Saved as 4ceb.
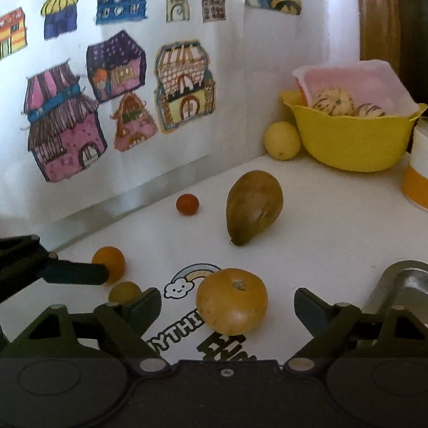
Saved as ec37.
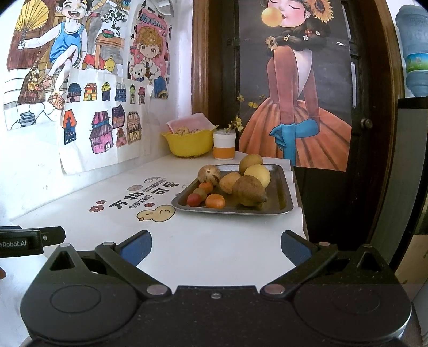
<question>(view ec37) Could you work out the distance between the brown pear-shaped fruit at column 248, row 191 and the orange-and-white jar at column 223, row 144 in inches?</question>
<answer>15.6</answer>
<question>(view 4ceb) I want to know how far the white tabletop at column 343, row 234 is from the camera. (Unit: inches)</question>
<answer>9.2</answer>
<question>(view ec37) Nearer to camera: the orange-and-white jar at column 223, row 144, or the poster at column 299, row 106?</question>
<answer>orange-and-white jar</answer>
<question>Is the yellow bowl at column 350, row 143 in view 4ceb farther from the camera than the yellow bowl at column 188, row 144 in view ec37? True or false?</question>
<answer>false</answer>
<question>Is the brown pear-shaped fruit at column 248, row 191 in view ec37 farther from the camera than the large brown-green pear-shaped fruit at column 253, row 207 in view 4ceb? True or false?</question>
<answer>true</answer>
